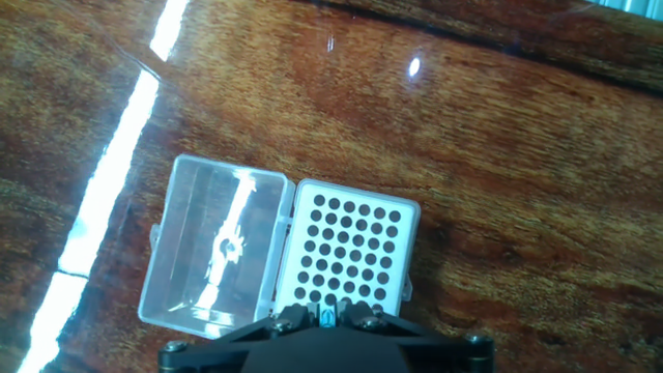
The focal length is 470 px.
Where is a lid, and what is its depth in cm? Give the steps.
Location: (210, 280)
Endpoints: (200, 335), (234, 165)
Span in pixels = sqrt((234 - 200)^2 + (335 - 165)^2) = 173 px
Physical span ≈ 13.4 cm
Depth = focal length * physical span / span in pixels = 470 * 13.4 / 173 = 36.4 cm
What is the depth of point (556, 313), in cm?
36.2
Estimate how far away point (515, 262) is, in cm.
36.6
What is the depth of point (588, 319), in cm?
36.1
